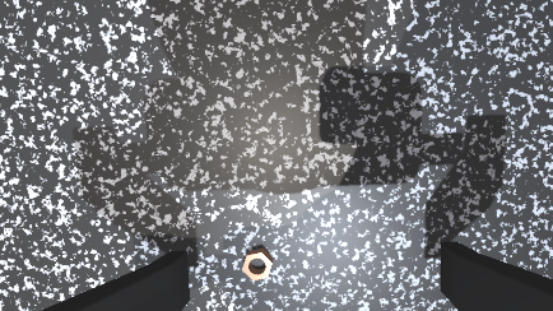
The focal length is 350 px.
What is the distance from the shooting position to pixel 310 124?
16.7 cm

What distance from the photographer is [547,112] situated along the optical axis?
15.5 centimetres

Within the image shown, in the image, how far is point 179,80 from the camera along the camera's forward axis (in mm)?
172

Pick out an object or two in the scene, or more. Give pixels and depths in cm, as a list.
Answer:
- nut [258,272]: 17.1 cm

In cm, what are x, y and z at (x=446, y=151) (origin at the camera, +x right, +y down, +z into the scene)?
(8.3, -0.2, 16.1)

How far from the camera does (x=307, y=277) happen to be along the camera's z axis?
0.564ft

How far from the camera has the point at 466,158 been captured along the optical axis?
6.32 inches

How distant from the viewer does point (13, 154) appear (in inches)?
7.15

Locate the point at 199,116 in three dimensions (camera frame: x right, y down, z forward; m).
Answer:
(-0.035, -0.018, 0.172)

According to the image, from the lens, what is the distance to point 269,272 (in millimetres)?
167

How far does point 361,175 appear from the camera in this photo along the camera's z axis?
16.6 centimetres
